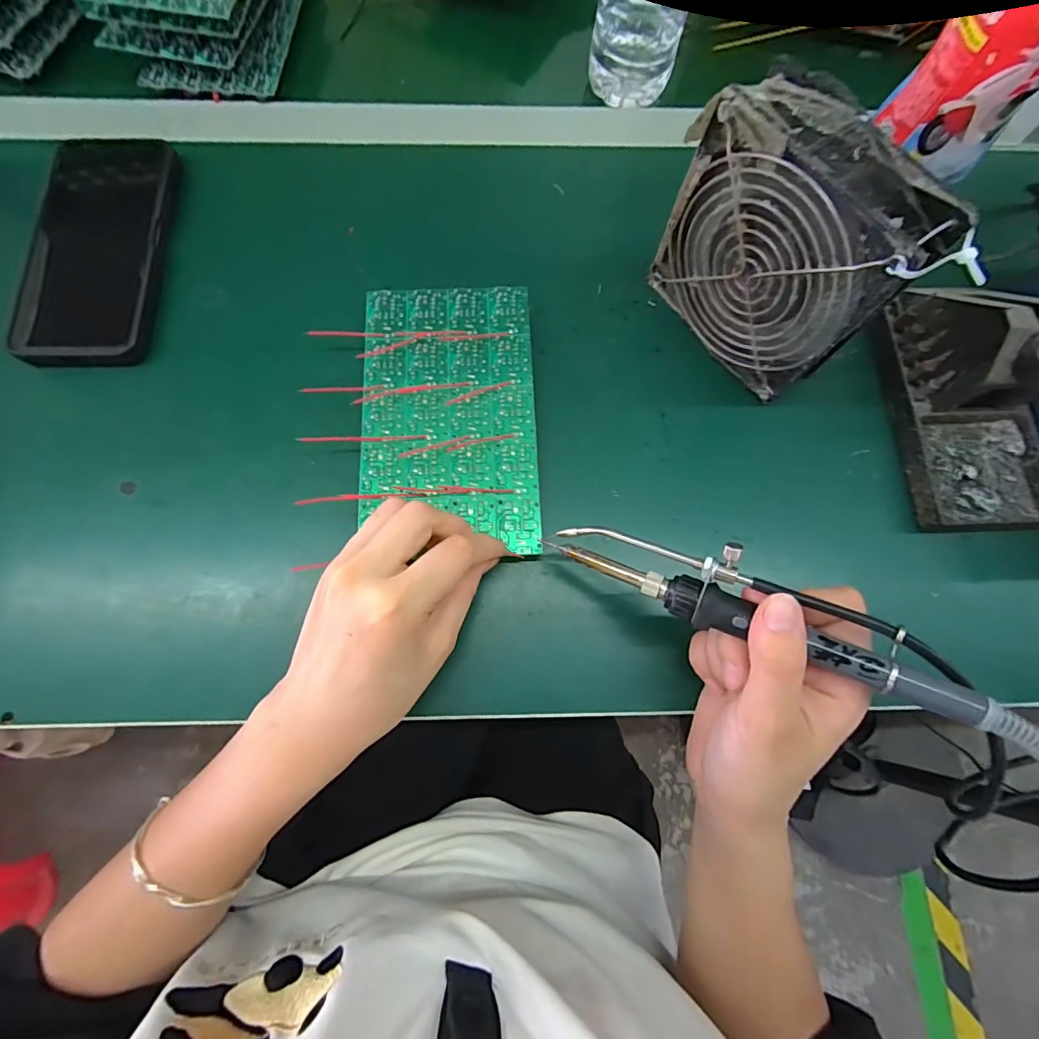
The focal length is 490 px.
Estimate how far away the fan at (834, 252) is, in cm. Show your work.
Endpoints: (773, 71), (984, 283)
True span ≈ 16.3 cm
Apparent span = √((984 - 773)² + (283 - 71)²) = 299 px
Depth = focal length · true span / apparent span = 490 · 16.3 / 299 = 26.7 cm
